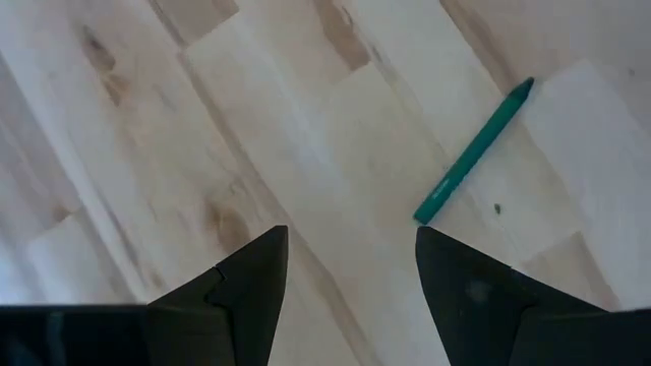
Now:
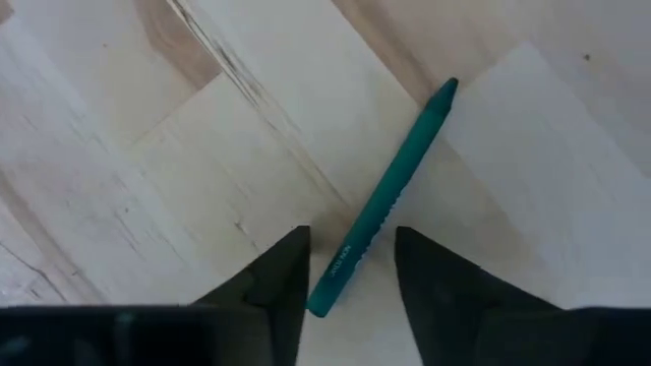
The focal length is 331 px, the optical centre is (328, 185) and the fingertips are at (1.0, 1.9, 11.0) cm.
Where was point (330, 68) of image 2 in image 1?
[443, 64]
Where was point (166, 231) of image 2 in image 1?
[322, 161]
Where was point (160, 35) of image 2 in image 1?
[332, 32]
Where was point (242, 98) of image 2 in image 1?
[383, 78]
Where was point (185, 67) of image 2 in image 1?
[346, 55]
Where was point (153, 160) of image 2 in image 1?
[319, 114]
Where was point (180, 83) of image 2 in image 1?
[342, 66]
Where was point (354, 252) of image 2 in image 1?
[450, 184]
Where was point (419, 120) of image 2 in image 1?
[502, 105]
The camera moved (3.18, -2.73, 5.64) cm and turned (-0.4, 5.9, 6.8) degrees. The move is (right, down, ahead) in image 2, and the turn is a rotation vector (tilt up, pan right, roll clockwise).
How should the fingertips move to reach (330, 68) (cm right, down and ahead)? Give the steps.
In image 1: (443, 64)
Lens distortion: small
Corrected for the turn = (443, 64) rotated by (0.4, -5.9, -6.8) degrees = (392, 54)
Shift in x = 392 - 330 = 62 px
Pixels from centre = 392 - 328 = 64 px
Depth = (focal length * move right - pixels from centre * move ahead) / shift = (331 * 3.18 - 64 * 5.64) / 62 = (1052.58 - 360.96) / 62 = 691.62 / 62 = 11.2 cm
Right of the camera = (x - centre x) * depth / focal length = (330 - 328) * 11.2 / 331 = 0.1 cm
Down from the camera = (y - centre y) * depth / focal length = (68 - 185) * 11.2 / 331 = -4.0 cm
From the fingertips = (right, down, depth) - fingertips = (0.1, -4.0, 11.2) - (1.0, 1.9, 11.0) = (-0.9, -5.9, 0.2) cm
Between the fingers? no
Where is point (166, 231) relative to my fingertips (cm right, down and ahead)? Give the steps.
In image 1: (322, 161)
Lens distortion: small
Corrected for the turn = (322, 161) rotated by (0.4, -5.9, -6.8) degrees = (285, 161)
Shift in x = 285 - 166 = 119 px
Pixels from centre = 285 - 328 = -43 px
Depth = (focal length * move right - pixels from centre * move ahead) / shift = (331 * 3.18 - (-43) * 5.64) / 119 = (1052.58 - (-242.52)) / 119 = 1295.1 / 119 = 10.9 cm
Right of the camera = (x - centre x) * depth / focal length = (166 - 328) * 10.9 / 331 = -5.3 cm
Down from the camera = (y - centre y) * depth / focal length = (231 - 185) * 10.9 / 331 = 1.5 cm
From the fingertips = (right, down, depth) - fingertips = (-5.3, 1.5, 10.9) - (1.0, 1.9, 11.0) = (-6.3, -0.4, -0.1) cm
Between the fingers? no
